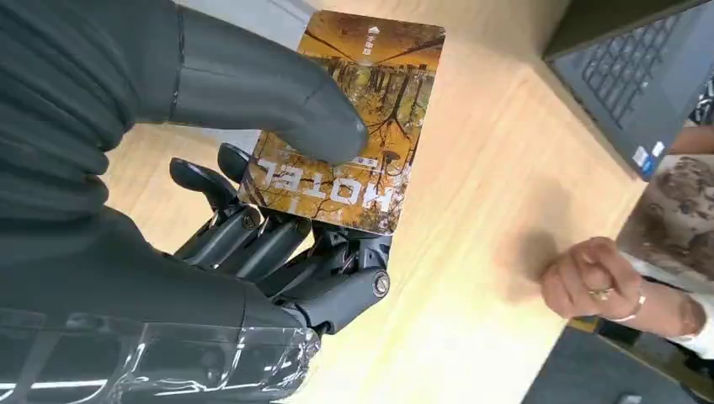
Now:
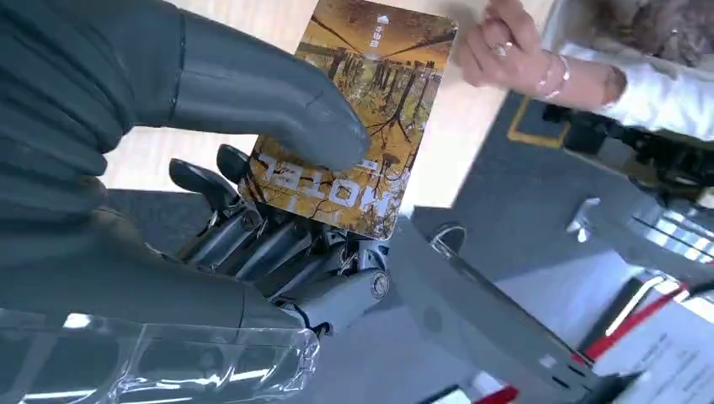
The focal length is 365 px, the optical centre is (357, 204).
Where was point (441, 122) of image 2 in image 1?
[505, 338]
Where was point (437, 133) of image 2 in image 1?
[499, 349]
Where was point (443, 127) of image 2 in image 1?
[506, 343]
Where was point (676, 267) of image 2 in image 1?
out of view
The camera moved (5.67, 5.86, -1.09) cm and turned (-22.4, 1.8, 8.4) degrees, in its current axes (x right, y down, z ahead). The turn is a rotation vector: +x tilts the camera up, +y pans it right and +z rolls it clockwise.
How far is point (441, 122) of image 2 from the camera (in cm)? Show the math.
Same point in image 1: (505, 338)
Lens distortion: small
With the camera's turn undone = (505, 338) rotated by (22.4, -1.8, -8.4) degrees = (491, 169)
Parallax in x = 491 - 441 = 50 px
Pixels from centre = 491 - 357 = 134 px
Depth = (focal length * move right - pixels from centre * move ahead) / parallax = (365 * 5.67 - 134 * (-1.09)) / 50 = (2069.55 - (-146.06)) / 50 = 2215.61 / 50 = 44.3 cm
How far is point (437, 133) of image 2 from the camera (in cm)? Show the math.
Same point in image 1: (499, 349)
Lens distortion: small
With the camera's turn undone = (499, 349) rotated by (22.4, -1.8, -8.4) degrees = (486, 180)
Parallax in x = 486 - 437 = 49 px
Pixels from centre = 486 - 357 = 129 px
Depth = (focal length * move right - pixels from centre * move ahead) / parallax = (365 * 5.67 - 129 * (-1.09)) / 49 = (2069.55 - (-140.61)) / 49 = 2210.16 / 49 = 45.1 cm
